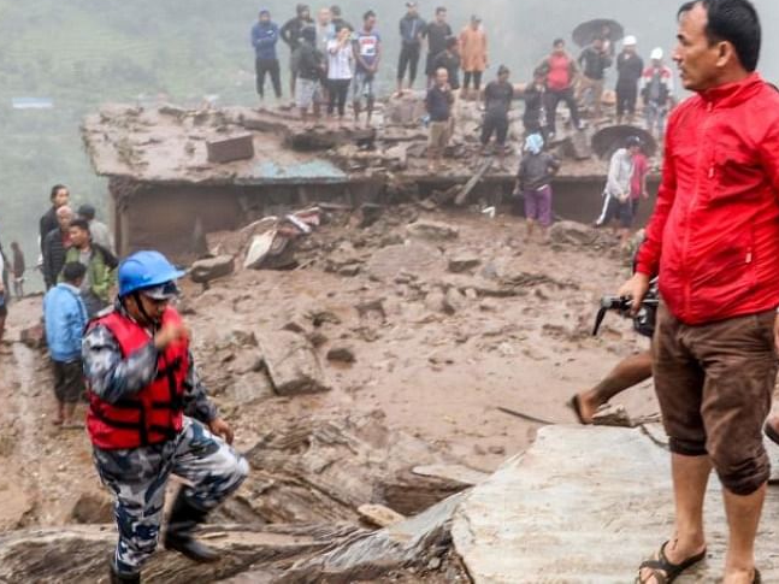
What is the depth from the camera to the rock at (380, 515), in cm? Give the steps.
Edge pixels: (357, 506), (400, 522)
Real size across the view ≈ 23.2 cm
Apparent size = √((400 - 357)² + (522 - 506)²) = 46 px
Focal length ≈ 990 px
Depth = focal length · real size / apparent size = 990 · 23.2 / 46 = 499.3 cm
